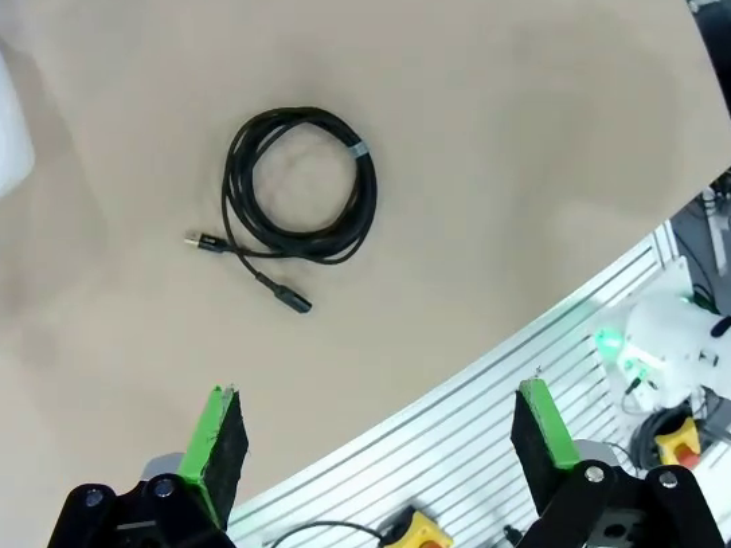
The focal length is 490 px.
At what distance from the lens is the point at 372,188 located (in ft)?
1.39

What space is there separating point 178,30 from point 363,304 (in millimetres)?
303

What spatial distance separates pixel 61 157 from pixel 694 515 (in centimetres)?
46.7

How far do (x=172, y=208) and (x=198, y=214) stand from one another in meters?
0.02

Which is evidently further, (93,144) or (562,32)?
(562,32)

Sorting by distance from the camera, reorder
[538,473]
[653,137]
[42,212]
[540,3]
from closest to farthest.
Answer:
1. [538,473]
2. [42,212]
3. [540,3]
4. [653,137]

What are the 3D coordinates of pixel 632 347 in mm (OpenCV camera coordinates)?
(419, 117, 684)

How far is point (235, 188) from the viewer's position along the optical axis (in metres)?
0.40

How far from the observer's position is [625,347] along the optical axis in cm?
69.5

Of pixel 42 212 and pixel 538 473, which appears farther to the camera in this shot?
pixel 42 212

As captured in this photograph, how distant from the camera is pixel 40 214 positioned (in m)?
0.36

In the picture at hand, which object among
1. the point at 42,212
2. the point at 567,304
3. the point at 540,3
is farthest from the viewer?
the point at 567,304

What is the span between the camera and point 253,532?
2.030 ft

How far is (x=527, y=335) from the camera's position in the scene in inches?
26.57

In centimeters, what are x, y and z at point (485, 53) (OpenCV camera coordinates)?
(11.9, -22.0, 44.2)

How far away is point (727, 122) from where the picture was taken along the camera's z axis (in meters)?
0.55

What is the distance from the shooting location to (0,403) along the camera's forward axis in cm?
37.5

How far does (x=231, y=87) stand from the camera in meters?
0.39

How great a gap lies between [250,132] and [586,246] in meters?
0.37

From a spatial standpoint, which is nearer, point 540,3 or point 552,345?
point 540,3

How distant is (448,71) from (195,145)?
244mm

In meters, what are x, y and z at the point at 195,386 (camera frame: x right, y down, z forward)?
(-0.157, 0.103, 0.423)

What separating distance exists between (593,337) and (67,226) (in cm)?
70.8
